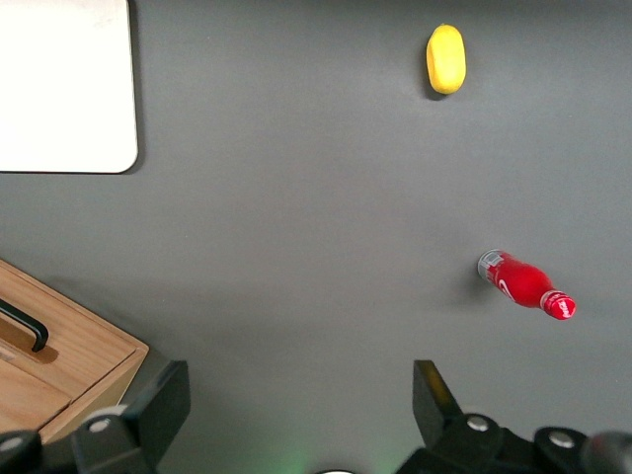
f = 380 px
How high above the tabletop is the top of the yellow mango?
4.1 cm
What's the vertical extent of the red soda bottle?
18.5 cm
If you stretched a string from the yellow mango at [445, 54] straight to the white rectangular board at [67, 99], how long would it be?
53.8 cm
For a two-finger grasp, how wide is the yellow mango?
4.8 cm
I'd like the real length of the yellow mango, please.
8.8 cm
